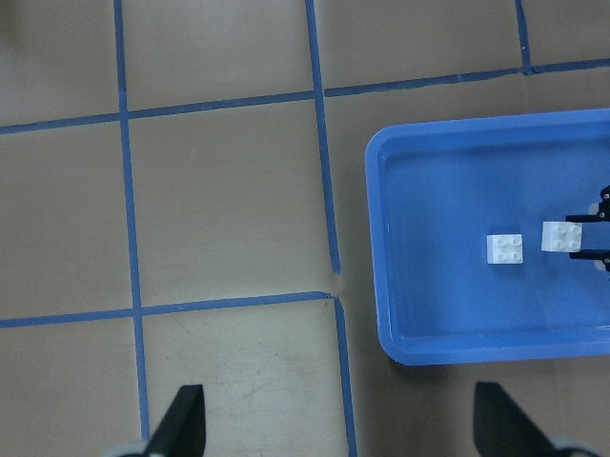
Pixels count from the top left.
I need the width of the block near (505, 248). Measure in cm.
3.7 cm
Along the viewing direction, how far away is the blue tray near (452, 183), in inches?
20.3 in
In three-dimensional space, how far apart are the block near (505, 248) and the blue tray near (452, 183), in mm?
94 mm
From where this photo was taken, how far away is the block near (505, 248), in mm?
488 mm
